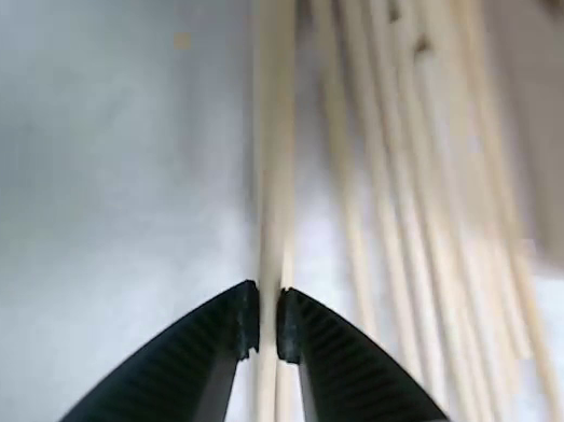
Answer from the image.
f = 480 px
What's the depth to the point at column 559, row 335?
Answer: The point at column 559, row 335 sits about 16.1cm away.
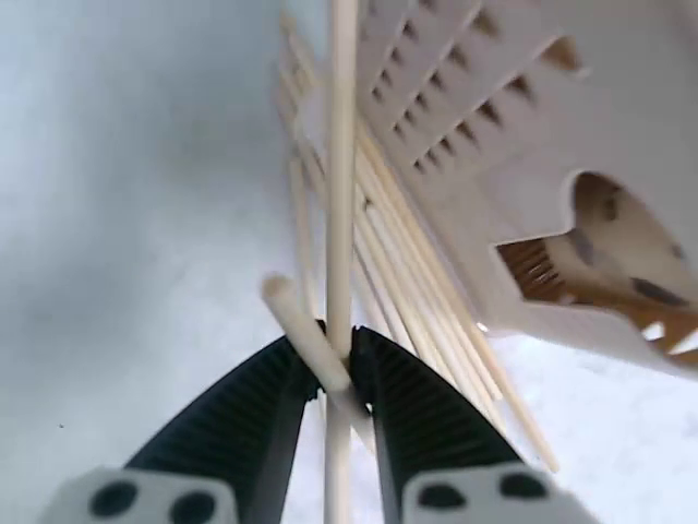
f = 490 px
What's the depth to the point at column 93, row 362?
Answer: The point at column 93, row 362 sits about 19.6cm away.
